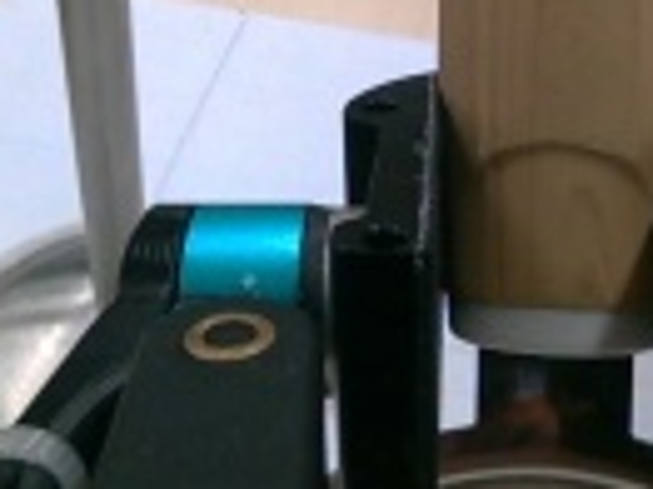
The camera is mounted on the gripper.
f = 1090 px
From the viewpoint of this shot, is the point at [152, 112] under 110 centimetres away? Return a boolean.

true

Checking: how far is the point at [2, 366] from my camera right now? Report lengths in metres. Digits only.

0.404

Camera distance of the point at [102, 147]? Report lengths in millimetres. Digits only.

327

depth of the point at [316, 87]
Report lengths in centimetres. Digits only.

52.9

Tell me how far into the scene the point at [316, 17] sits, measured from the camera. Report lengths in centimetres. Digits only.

59.6

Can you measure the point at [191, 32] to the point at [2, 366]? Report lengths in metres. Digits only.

0.216

